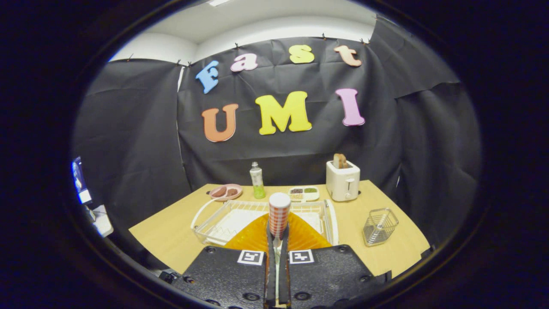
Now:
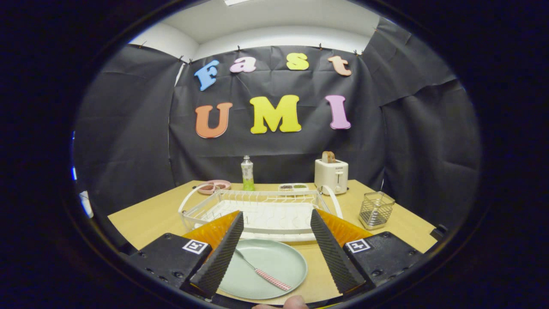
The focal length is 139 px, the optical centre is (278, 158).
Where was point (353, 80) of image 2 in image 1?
[364, 70]
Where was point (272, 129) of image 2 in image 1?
[282, 129]
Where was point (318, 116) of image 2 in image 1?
[329, 113]
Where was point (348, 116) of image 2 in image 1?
[361, 111]
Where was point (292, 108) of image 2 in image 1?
[301, 106]
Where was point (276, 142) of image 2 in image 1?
[286, 143]
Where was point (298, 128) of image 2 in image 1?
[308, 126]
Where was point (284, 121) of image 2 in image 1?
[293, 120]
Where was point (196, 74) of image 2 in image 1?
[197, 76]
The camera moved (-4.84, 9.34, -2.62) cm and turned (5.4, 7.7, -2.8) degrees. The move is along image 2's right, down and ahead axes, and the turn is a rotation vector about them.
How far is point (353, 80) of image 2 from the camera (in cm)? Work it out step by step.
Match in image 1: (364, 70)
Lens distortion: too large to triangulate
Depth by eye ~ 86.9 cm
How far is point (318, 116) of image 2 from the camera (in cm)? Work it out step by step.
Match in image 1: (329, 113)
Lens distortion: too large to triangulate
Depth by eye ~ 92.5 cm
